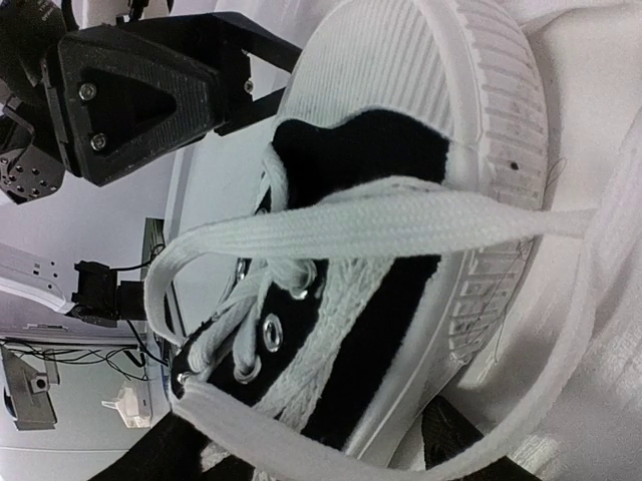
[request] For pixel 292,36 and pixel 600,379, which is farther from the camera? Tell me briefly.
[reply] Looks like pixel 292,36.
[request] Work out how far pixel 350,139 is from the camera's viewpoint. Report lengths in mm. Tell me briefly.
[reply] Depth: 75mm.
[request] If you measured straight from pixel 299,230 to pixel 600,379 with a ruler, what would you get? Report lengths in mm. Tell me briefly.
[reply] Straight line: 76mm.
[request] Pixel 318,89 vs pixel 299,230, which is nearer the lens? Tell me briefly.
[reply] Pixel 299,230, I think.
